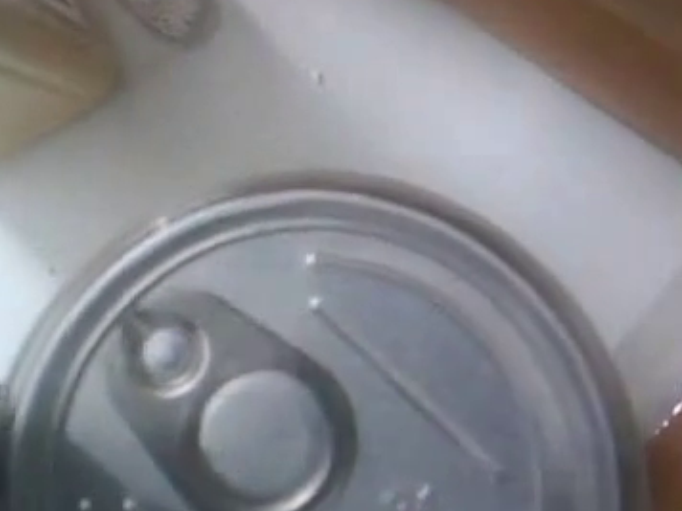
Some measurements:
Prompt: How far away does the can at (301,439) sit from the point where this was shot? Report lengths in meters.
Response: 0.106 m

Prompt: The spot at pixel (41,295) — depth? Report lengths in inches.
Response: 9.1 in

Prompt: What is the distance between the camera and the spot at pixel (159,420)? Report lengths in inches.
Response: 4.2 in

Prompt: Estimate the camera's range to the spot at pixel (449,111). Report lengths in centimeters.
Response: 22.9 cm

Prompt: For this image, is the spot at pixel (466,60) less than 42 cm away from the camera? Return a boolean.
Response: true

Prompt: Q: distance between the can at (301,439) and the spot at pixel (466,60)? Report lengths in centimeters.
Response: 14.6 cm

